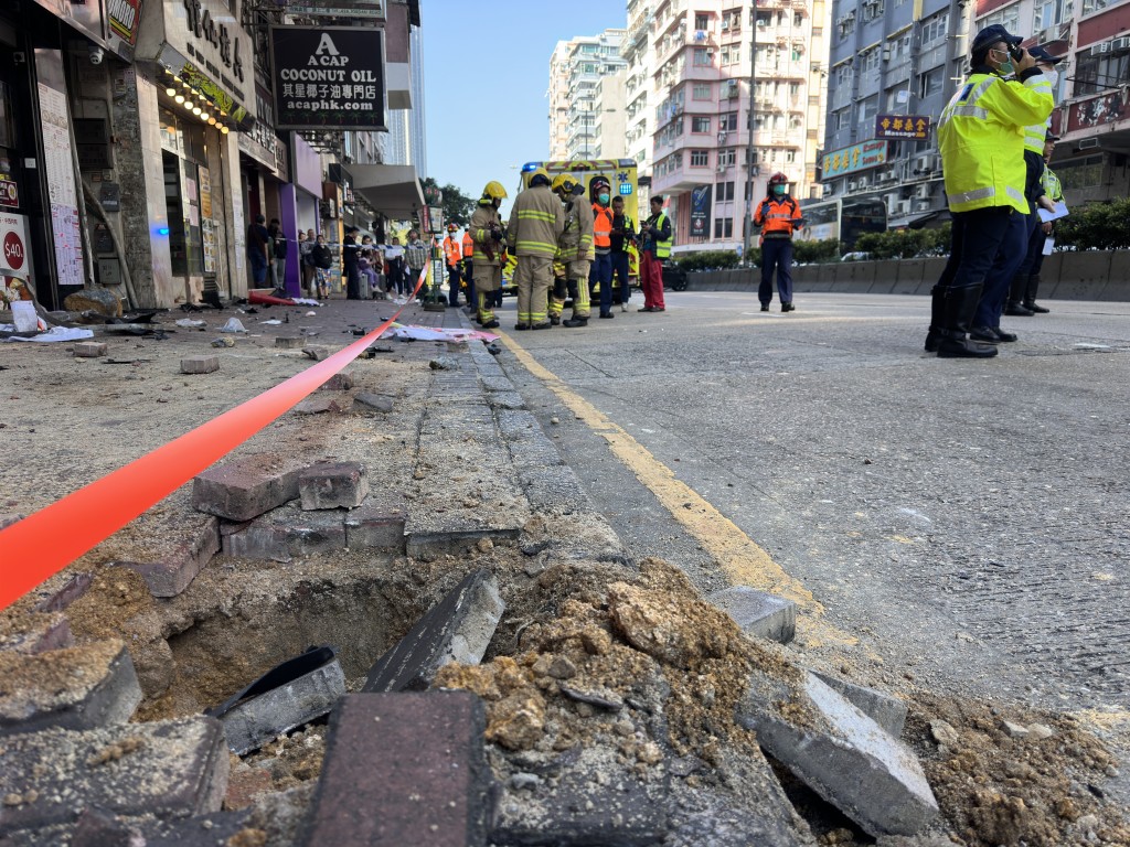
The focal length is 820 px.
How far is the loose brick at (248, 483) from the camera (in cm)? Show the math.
Edges: (191, 500), (303, 467)
Physical span ≈ 31.6 cm
Span in pixels = √((303 − 191)² + (500 − 467)²) = 117 px
Distance = focal length × physical span / span in pixels = 820 × 31.6 / 117 = 221.5 cm
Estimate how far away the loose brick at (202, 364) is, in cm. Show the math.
Edges: (179, 366), (219, 364)
Physical span ≈ 27.3 cm
Span in pixels = √((219 − 179)² + (366 − 364)²) = 40 px
Distance = focal length × physical span / span in pixels = 820 × 27.3 / 40 = 559.6 cm
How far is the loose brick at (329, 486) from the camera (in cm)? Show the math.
Edges: (298, 486), (368, 486)
Physical span ≈ 19.5 cm
Span in pixels = 368 − 298 = 70 px
Distance = focal length × physical span / span in pixels = 820 × 19.5 / 70 = 228.4 cm
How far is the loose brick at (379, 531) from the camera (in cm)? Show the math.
Edges: (344, 528), (404, 528)
Physical span ≈ 15.9 cm
Span in pixels = 404 − 344 = 60 px
Distance = focal length × physical span / span in pixels = 820 × 15.9 / 60 = 217.3 cm
